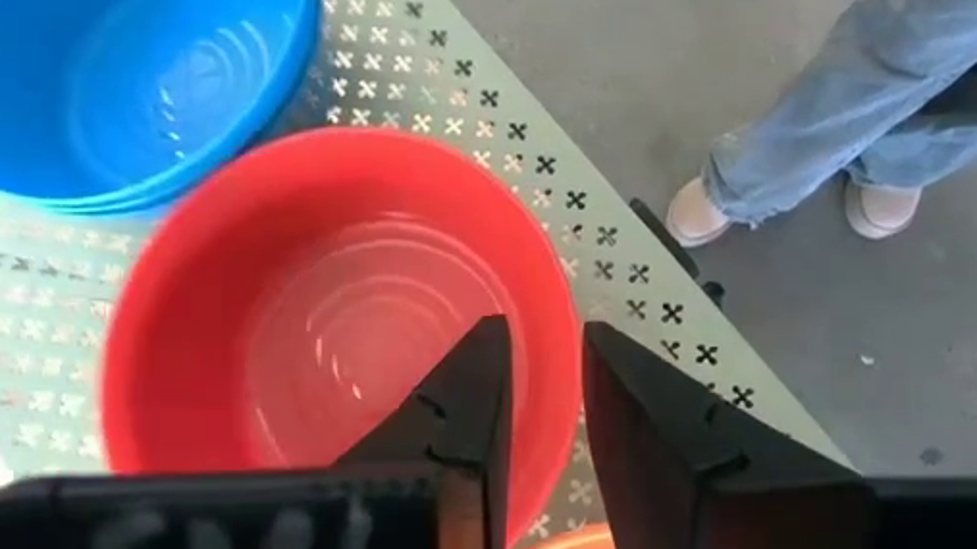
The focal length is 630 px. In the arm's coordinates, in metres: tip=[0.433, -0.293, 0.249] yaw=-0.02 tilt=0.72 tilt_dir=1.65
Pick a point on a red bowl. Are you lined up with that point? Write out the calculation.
Red bowl: at (328, 318)
Where the gripper would land if lowered vertically: (556, 384)
Offset right in the image ≈ -0.071 m
Offset up in the image ≈ 0.025 m
Image right, in the arm's axes = (cos(yaw), sin(yaw)) = (cos(-0.02), sin(-0.02)) = (1.000, -0.020)
Image up, in the arm's axes = (-sin(yaw), cos(yaw)) = (0.020, 1.000)
Move = offset right · image right + offset up · image up = -0.071 · (1.000, -0.020) + 0.025 · (0.020, 1.000) = (-0.070, 0.026) m
Target = tip + move = (0.433, -0.293) + (-0.070, 0.026) = (0.363, -0.267) m
Length of the move = √((-0.070)² + 0.026²) = 0.075 m
Lined up (within 0.02 m)? 0.075 ≥ 0.02, so no
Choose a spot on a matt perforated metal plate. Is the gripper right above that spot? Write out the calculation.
Matt perforated metal plate: at (451, 68)
Where the gripper would land if lowered vertically: (556, 384)
Offset right in the image ≈ -0.034 m
Offset up in the image ≈ 0.115 m
Image right, in the arm's axes = (cos(yaw), sin(yaw)) = (cos(-0.02), sin(-0.02)) = (1.000, -0.020)
Image up, in the arm's axes = (-sin(yaw), cos(yaw)) = (0.020, 1.000)
Move = offset right · image right + offset up · image up = -0.034 · (1.000, -0.020) + 0.115 · (0.020, 1.000) = (-0.032, 0.116) m
Target = tip + move = (0.433, -0.293) + (-0.032, 0.116) = (0.401, -0.177) m
Length of the move = √((-0.032)² + 0.116²) = 0.120 m
Lined up (within 0.02 m)? 0.120 ≥ 0.02, so no
